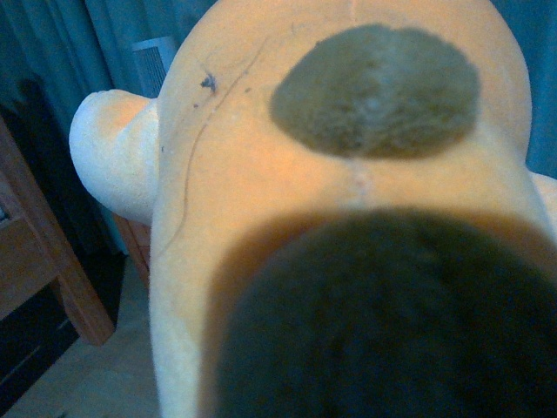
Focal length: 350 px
what is distance of the spot at 343,333 to the camera
No need to be exact. Tell me briefly.
Close to 2 inches.
the depth at the spot at 369,349? No need to be exact. Tell me briefly.
Maybe 2 inches.
Can you measure the spot at 313,69 to the spot at 369,349? No need to be exact. Tell me briefly.
Looks like 2 inches.
Q: distance between the spot at 412,334 and the spot at 349,55? No need to be exact. Tell me briefly.
It's about 2 inches.
How far is the spot at 415,78 away from the spot at 343,333? No need to be exact. Tell me briefly.
2 inches or so.
depth of the spot at 349,55
No need to be exact. Tell me briefly.
3 inches, roughly.
